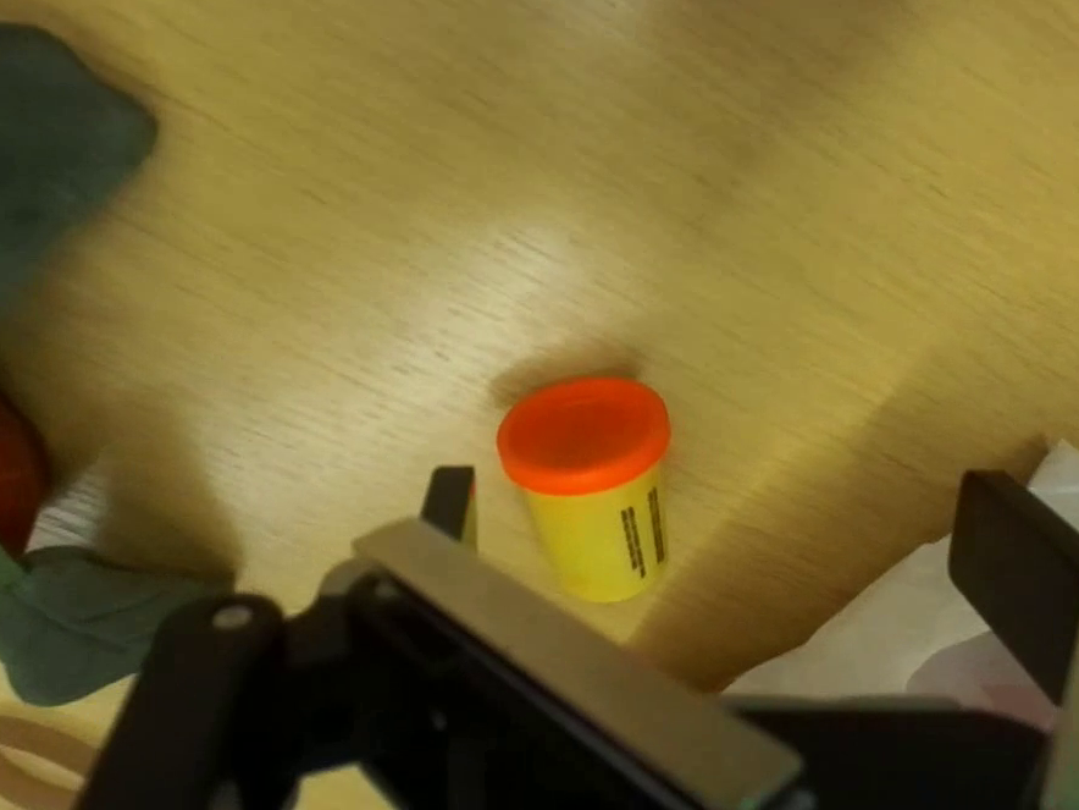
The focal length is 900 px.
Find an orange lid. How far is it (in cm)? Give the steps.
Location: (586, 433)
Opposite edges: (501, 457), (667, 415)
Apparent span = sqrt((667 - 501)^2 + (457 - 415)^2) = 171 px
Actual span: about 4.9 cm
Depth = focal length * actual span / apparent span = 900 * 4.9 / 171 = 25.8 cm
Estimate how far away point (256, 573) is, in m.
0.293
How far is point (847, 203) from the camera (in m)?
0.272
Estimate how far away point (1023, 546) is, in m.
0.140
